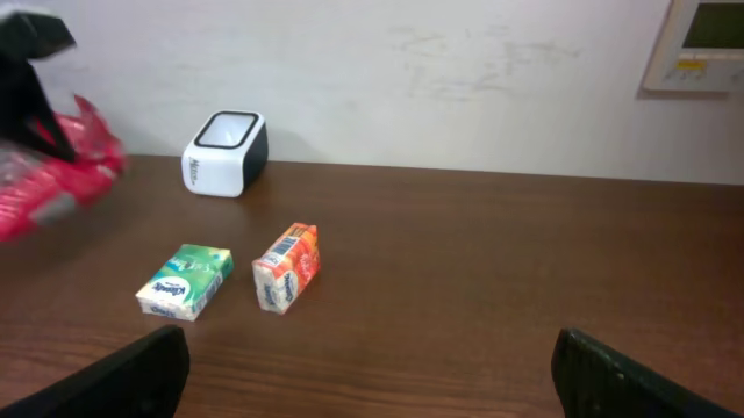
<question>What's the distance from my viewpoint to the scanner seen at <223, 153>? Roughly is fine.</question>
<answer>Along the camera's viewing axis, the scanner seen at <223, 153> is 50 cm out.</answer>
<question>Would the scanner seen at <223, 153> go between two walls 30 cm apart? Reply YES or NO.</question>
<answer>YES</answer>
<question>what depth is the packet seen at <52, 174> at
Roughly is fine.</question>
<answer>The range from the camera to the packet seen at <52, 174> is 30 cm.</answer>
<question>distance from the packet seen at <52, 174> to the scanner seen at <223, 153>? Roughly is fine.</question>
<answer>The straight-line distance between the packet seen at <52, 174> and the scanner seen at <223, 153> is 22 cm.</answer>
